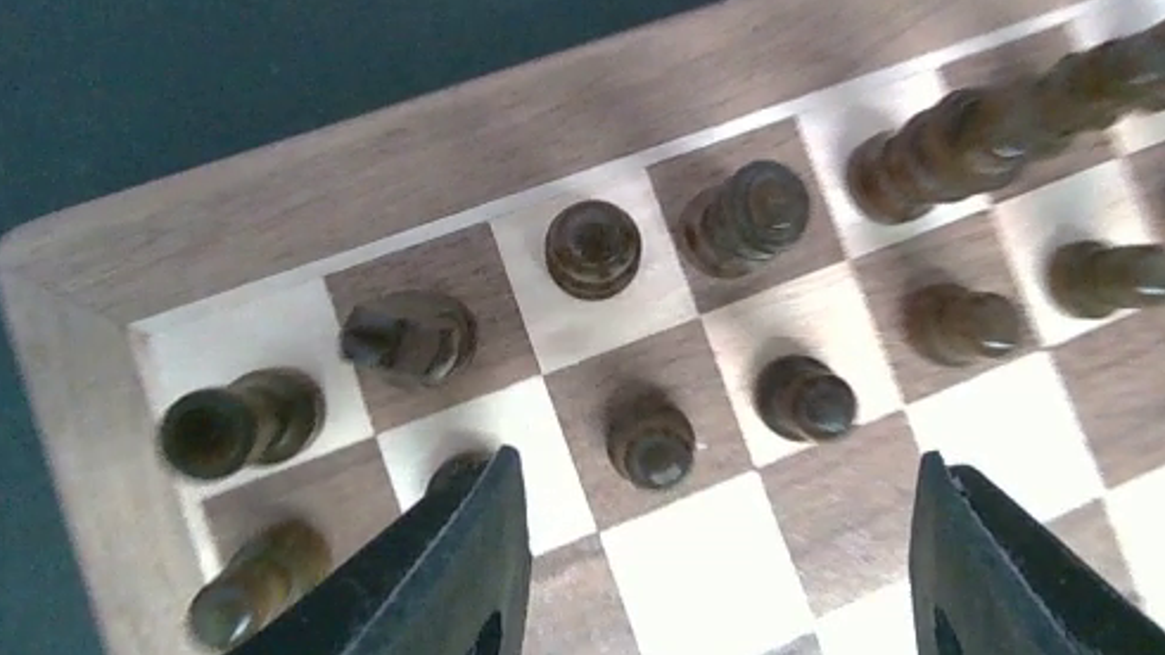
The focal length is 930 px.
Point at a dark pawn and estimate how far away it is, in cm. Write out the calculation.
Position in the image: (257, 421)
Edge pixels: (231, 385), (252, 462)
Apparent span = √((252 − 231)² + (462 − 385)²) = 80 px
Actual span ≈ 1.2 cm
Depth = focal length × actual span ÷ apparent span = 930 × 1.2 ÷ 80 = 13.9 cm
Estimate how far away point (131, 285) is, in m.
0.16
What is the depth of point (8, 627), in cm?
17.3
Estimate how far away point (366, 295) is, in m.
0.17
